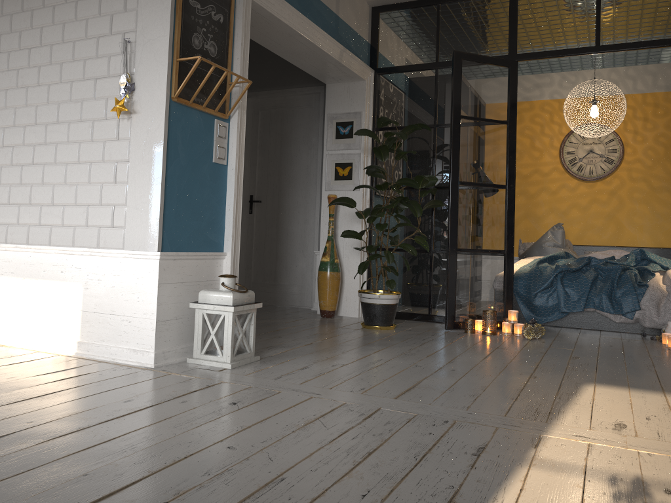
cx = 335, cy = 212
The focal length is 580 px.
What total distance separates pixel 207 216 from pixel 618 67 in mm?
5932

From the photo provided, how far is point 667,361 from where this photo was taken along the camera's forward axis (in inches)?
147

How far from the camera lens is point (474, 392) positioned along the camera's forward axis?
272 cm

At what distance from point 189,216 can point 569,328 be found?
143 inches

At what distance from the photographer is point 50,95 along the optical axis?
342 cm

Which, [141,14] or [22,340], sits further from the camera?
[22,340]

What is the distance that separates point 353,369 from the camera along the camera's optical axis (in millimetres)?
3121

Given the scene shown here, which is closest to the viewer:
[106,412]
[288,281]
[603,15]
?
[106,412]

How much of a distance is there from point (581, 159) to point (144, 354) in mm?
5987

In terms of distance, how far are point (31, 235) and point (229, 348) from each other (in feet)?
4.63

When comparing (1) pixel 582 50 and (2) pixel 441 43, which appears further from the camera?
(2) pixel 441 43

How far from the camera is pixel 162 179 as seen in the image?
9.95ft

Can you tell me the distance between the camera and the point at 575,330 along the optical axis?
5.04 metres

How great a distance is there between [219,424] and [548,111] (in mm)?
6544

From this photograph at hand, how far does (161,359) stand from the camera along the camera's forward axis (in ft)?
9.93

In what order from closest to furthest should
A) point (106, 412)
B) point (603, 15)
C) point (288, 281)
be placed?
1. point (106, 412)
2. point (603, 15)
3. point (288, 281)

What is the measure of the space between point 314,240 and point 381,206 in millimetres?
1278

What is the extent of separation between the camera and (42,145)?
3.43m

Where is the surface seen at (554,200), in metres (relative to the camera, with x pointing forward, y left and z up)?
(7.34, -2.78, 0.14)

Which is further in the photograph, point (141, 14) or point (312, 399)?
point (141, 14)

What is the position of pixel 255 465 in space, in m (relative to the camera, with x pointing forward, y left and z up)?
(1.73, 0.24, -0.76)

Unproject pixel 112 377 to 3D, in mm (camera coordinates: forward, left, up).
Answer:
(2746, 1057, -785)

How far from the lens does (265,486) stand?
1591 millimetres
